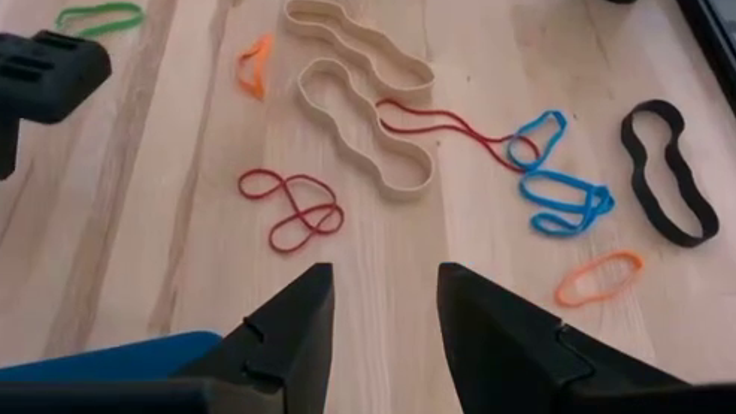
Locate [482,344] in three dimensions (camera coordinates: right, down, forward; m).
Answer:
(0.019, 0.023, 0.082)

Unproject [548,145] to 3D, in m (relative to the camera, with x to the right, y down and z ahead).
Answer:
(0.152, -0.052, 0.420)

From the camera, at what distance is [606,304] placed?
0.360 m

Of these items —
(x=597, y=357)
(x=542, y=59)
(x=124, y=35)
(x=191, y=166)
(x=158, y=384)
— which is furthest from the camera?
(x=542, y=59)

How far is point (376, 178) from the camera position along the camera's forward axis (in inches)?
14.70

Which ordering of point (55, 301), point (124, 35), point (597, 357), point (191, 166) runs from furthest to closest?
point (124, 35), point (191, 166), point (55, 301), point (597, 357)

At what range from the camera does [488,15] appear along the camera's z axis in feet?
1.630

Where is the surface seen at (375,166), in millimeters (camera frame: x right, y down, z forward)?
(5, -31, 373)

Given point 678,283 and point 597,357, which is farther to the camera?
point 678,283

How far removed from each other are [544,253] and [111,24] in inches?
16.16

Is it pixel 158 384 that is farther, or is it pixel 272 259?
pixel 272 259

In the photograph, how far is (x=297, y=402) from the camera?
0.065 m

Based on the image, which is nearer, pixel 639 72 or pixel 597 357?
pixel 597 357

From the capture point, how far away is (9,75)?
21.5 centimetres

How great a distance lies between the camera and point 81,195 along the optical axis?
0.328m

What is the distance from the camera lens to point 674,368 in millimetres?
345

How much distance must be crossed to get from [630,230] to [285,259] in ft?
0.895

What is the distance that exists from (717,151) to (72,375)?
53.4cm

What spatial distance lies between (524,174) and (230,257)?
24.4cm

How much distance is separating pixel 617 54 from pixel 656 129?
3.77 inches

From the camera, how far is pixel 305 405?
7.0cm

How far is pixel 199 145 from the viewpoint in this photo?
1.194ft
